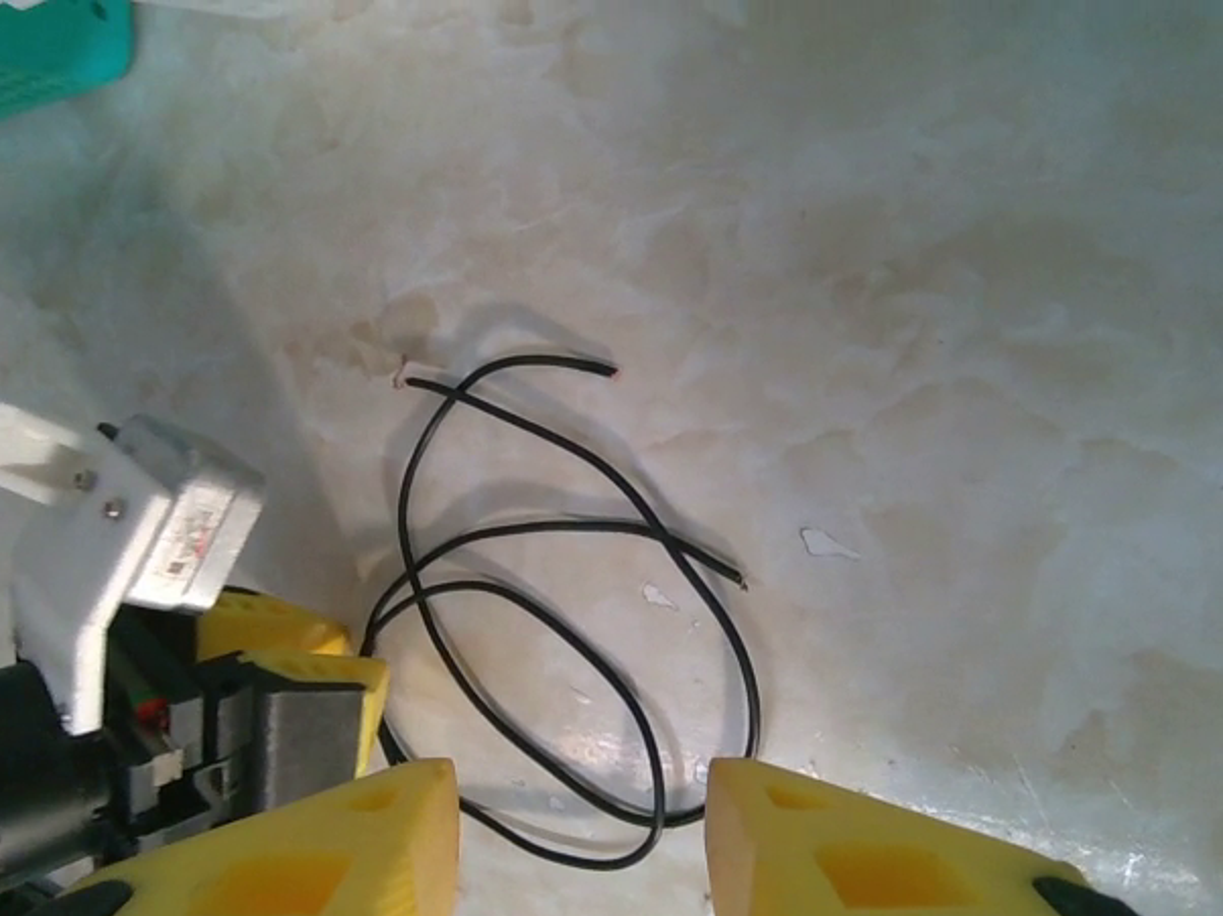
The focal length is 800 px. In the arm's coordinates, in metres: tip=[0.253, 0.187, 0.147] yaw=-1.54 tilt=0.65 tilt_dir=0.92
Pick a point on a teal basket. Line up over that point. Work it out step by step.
Teal basket: at (1, 61)
Spot straight below the gripper: (842, 599)
Gap right in the image ≈ -0.295 m
Gap up in the image ≈ 0.186 m
Image right, in the arm's axes = (cos(yaw), sin(yaw)) = (cos(-1.54), sin(-1.54)) = (0.031, -1.000)
Image up, in the arm's axes = (-sin(yaw), cos(yaw)) = (1.000, 0.031)
Move = gap right × image right + gap up × image up = -0.295 × (0.031, -1.000) + 0.186 × (1.000, 0.031) = (0.177, 0.301) m
Goal = tip + move = (0.253, 0.187) + (0.177, 0.301) = (0.430, 0.488) m
Distance to move = √(0.177² + 0.301²) = 0.349 m
Lined up already (within 0.02 m)? 0.349 ≥ 0.02, so no
